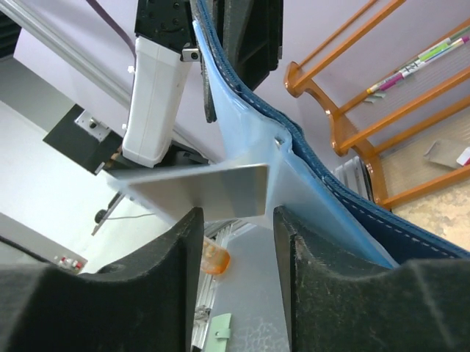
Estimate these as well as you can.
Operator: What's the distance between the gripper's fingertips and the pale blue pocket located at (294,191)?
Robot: 3.6 centimetres.
